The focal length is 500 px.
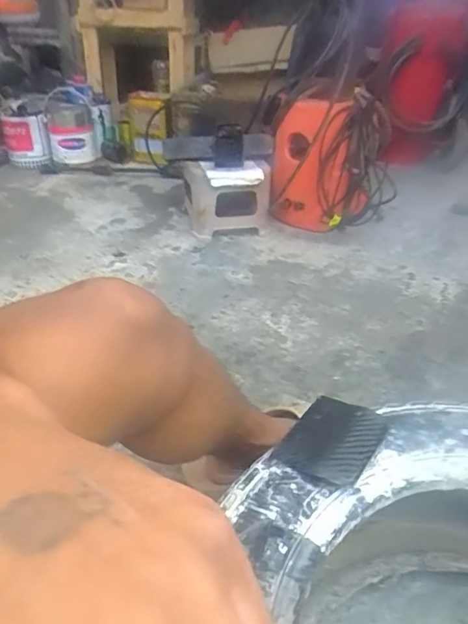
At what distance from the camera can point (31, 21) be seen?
1.869 metres

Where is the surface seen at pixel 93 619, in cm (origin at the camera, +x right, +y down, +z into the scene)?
(-2.5, 5.6, 9.0)

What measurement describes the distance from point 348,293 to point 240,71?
1.142m

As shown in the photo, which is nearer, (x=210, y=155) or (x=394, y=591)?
(x=394, y=591)

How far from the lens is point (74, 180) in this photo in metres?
1.665

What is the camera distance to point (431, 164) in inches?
69.49

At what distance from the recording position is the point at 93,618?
0.296ft

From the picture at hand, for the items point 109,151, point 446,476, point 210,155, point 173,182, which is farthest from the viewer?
point 109,151

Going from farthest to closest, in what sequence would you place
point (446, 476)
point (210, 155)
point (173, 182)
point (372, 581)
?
1. point (173, 182)
2. point (210, 155)
3. point (372, 581)
4. point (446, 476)

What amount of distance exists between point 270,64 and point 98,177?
0.672 metres

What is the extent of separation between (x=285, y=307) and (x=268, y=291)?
6.0cm

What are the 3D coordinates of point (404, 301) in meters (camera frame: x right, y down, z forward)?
(0.385, -0.024, 1.126)

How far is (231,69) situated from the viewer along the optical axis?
193.1 centimetres

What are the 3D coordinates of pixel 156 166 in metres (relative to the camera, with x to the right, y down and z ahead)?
(-0.274, -0.513, 1.761)

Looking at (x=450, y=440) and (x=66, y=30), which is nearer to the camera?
(x=450, y=440)

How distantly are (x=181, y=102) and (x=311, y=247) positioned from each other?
0.653 metres

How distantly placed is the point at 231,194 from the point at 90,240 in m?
0.406

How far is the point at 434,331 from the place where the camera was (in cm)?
103.1

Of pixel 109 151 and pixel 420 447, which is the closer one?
pixel 420 447

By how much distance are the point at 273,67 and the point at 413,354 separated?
3.512 feet

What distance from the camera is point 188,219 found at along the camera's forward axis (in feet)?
4.716

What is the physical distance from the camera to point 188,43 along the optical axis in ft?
5.582

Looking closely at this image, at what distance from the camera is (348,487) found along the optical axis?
466mm
